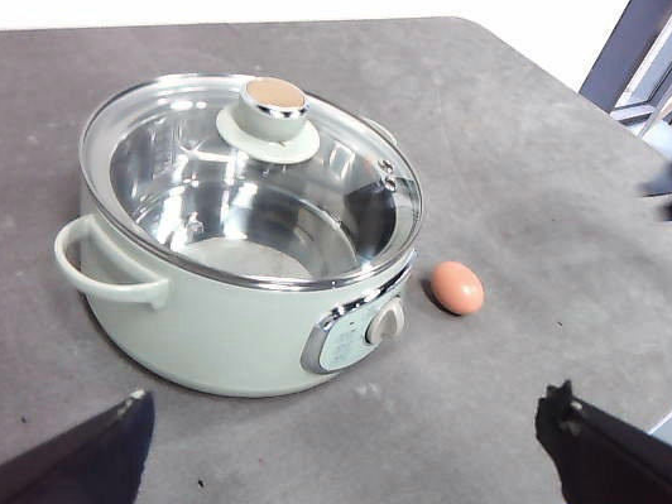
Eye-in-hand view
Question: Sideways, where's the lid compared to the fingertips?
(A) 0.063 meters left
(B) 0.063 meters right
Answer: A

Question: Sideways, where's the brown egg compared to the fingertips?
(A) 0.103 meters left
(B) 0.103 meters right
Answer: B

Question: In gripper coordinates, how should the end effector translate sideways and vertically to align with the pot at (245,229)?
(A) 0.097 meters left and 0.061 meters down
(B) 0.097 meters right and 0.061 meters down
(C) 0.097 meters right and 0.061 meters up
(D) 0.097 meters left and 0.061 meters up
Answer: A

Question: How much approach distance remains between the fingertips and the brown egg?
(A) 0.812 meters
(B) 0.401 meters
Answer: B

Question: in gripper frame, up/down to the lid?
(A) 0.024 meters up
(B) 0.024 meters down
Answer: A

